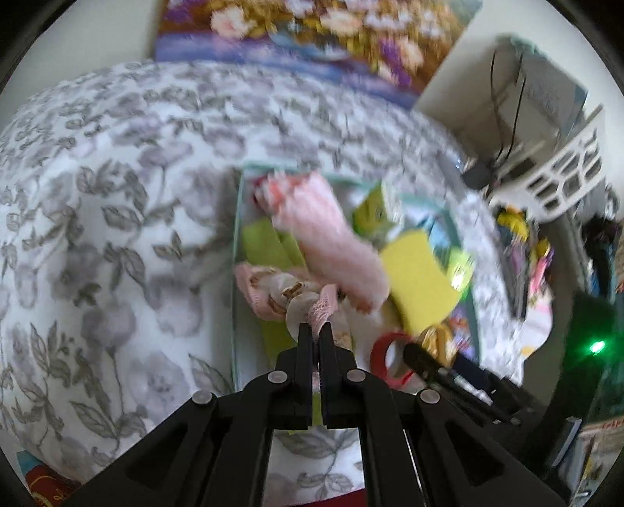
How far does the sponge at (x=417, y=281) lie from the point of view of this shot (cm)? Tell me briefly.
21.9 cm or so.
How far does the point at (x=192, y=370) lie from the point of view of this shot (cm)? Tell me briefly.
16.6 cm or so.
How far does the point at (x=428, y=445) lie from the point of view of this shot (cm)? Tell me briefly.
4.7 cm or so.
